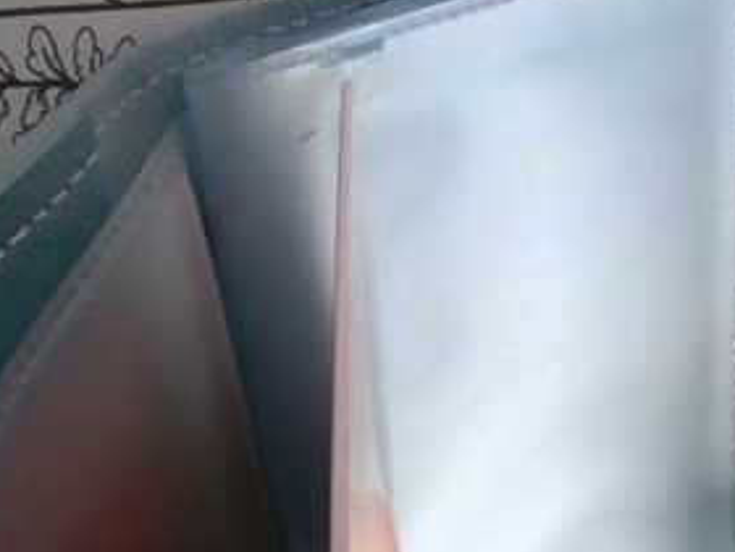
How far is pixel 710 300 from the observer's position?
139mm

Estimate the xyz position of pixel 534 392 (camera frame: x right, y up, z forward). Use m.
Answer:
(0.018, -0.013, 0.126)

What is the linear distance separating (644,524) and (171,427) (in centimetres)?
6.8

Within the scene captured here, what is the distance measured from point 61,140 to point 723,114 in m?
0.077

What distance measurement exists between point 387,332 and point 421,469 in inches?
0.71

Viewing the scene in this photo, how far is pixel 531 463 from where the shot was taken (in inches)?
5.09

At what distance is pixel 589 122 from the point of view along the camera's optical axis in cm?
11.7

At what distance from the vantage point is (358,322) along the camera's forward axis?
0.361 ft

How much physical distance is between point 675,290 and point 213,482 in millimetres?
60

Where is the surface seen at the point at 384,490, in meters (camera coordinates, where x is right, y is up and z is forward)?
(0.002, -0.023, 0.120)

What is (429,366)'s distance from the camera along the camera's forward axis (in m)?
0.118

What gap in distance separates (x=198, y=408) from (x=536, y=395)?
0.041 metres

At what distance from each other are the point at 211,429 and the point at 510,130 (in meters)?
0.041

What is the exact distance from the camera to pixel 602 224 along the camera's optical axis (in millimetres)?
124

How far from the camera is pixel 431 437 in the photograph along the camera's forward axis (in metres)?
0.121

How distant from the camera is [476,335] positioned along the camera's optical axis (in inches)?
4.69

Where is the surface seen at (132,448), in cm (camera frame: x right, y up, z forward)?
(-2.1, -1.5, 9.9)

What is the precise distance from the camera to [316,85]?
0.096 meters
